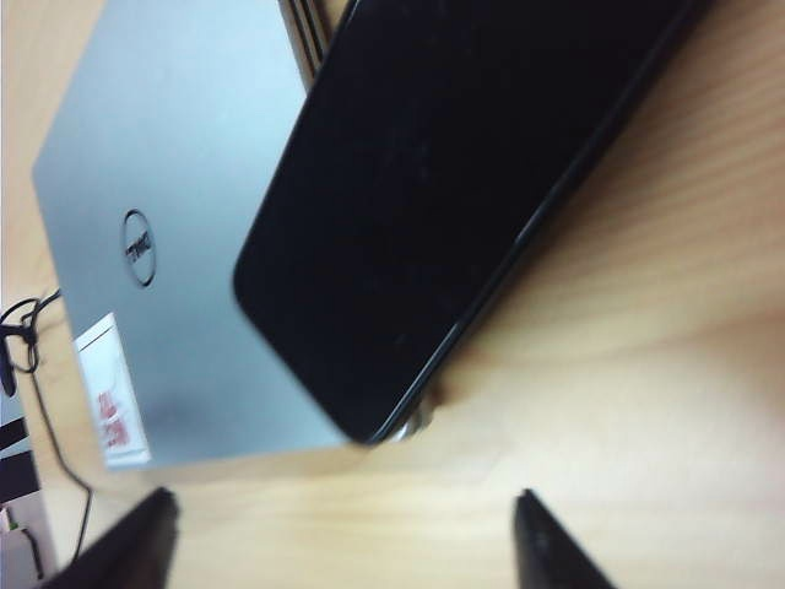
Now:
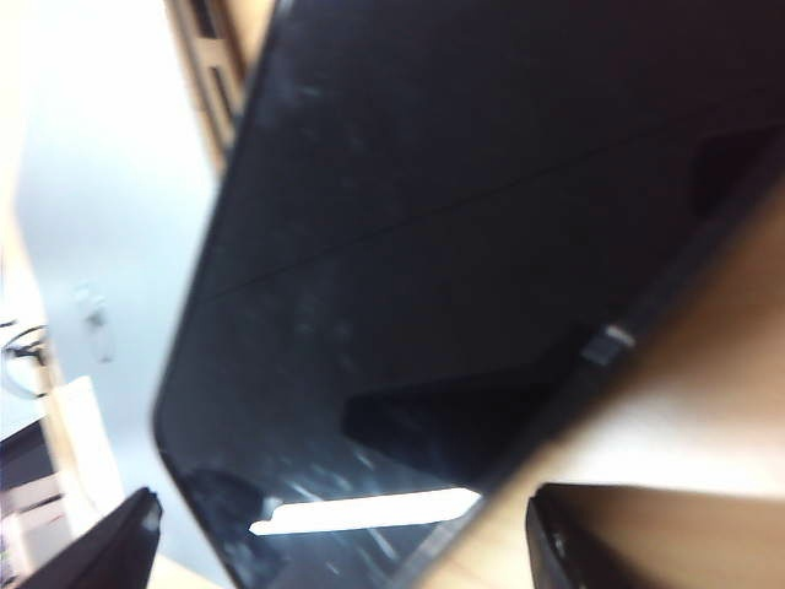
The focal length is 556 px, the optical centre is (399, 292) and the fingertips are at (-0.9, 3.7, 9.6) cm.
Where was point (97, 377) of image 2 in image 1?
[129, 307]
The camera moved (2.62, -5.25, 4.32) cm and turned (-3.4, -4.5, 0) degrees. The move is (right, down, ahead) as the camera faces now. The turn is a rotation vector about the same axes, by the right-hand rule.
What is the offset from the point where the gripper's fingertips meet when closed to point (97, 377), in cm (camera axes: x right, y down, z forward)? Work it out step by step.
Match in image 1: (129, 307)
Lens distortion: small
With the camera's turn undone = (129, 307) rotated by (3.4, 4.5, 0) degrees = (181, 274)
Disparity in y = 274 − 377 = -103 px
Pixels from centre = 274 − 292 = -18 px
Depth = (focal length × move down − pixels from centre × move ahead) ÷ disparity = (556 × (-5.25) − (-18) × 4.32) ÷ (-103) = (-2919 − (-77.76)) ÷ (-103) = -2841.24 ÷ (-103) = 27.6 cm
Right of the camera = (x − centre x) × depth ÷ focal length = (97 − 399) × 27.6 ÷ 556 = -15.0 cm
Down from the camera = (y − centre y) × depth ÷ focal length = (377 − 292) × 27.6 ÷ 556 = 4.2 cm
From the fingertips = (right, down, depth) − fingertips = (-15.0, 4.2, 27.6) − (-0.9, 3.7, 9.6) = (-14.1, 0.5, 18.0) cm
Between the fingers? no
